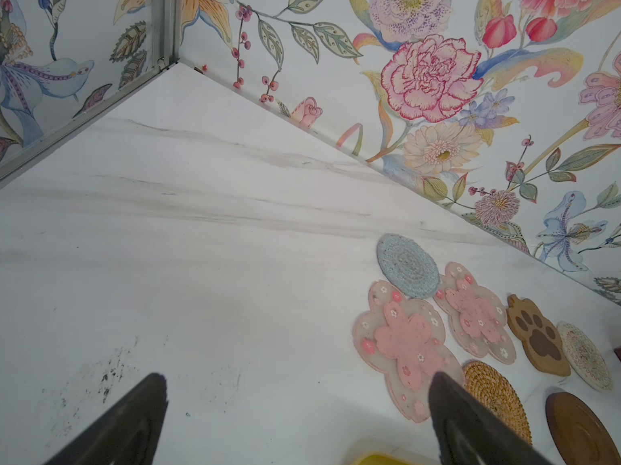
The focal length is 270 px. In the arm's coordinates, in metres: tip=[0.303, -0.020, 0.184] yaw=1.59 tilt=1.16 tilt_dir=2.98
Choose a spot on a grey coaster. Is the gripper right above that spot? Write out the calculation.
Grey coaster: at (408, 266)
Going straight down, the gripper lands at: (216, 432)
Error right in the image: about 0.253 m
Error up in the image: about 0.198 m
Image right, in the arm's axes = (cos(yaw), sin(yaw)) = (cos(1.59), sin(1.59)) = (-0.019, 1.000)
Image up, in the arm's axes = (-sin(yaw), cos(yaw)) = (-1.000, -0.019)
Move = error right * image right + error up * image up = 0.253 * (-0.019, 1.000) + 0.198 * (-1.000, -0.019) = (-0.203, 0.249) m
Goal = tip + move = (0.303, -0.020) + (-0.203, 0.249) = (0.100, 0.229) m
Distance to move = sqrt((-0.203)^2 + 0.249^2) = 0.321 m
Lined up (within 0.02 m)? 0.321 >= 0.02, so no
